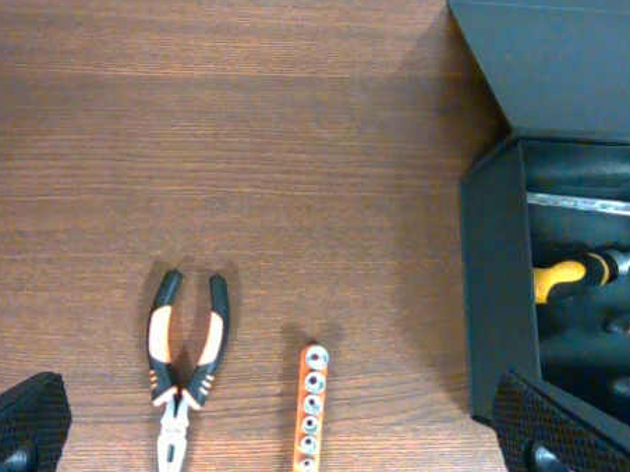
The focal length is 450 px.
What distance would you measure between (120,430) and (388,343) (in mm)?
197

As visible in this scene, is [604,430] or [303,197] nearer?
[604,430]

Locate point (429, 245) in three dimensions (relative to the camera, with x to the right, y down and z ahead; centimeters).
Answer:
(8.8, 0.8, 35.6)

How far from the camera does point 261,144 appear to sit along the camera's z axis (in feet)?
1.181

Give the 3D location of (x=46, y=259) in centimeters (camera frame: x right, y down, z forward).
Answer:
(-19.9, 1.8, 32.1)

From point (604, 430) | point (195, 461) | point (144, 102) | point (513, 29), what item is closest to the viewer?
point (604, 430)

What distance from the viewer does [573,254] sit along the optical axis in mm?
365

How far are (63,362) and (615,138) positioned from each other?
1.306 ft

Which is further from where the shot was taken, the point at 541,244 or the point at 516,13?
the point at 516,13

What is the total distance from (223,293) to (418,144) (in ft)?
0.646

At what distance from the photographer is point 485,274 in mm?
326

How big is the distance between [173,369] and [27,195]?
17.5cm

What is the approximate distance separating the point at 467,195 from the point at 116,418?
30.5cm

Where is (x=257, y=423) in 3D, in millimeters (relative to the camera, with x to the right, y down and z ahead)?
(-41, 131, 312)

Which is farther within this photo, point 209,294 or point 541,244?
point 541,244

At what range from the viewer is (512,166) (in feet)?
0.994

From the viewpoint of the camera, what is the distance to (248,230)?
34.3 centimetres

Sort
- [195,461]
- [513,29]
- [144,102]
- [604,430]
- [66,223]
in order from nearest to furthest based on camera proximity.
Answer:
[604,430] < [195,461] < [66,223] < [144,102] < [513,29]

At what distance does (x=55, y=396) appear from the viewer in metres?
0.088

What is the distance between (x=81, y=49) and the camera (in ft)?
1.188

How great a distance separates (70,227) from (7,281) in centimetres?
5.8

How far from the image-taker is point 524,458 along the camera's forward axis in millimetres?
87

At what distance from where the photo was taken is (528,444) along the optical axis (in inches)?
3.39
